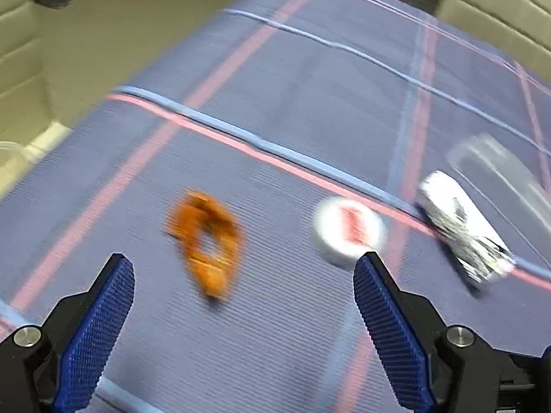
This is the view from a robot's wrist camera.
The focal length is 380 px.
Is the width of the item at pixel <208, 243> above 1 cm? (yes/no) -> Yes.
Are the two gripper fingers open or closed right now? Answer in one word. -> Open
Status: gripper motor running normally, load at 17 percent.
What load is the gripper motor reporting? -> The gripper motor is reporting a load of 17 percent.
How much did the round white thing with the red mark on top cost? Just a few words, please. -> Can't tell from the photo.
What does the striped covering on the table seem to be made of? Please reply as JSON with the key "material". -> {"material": "fabric"}
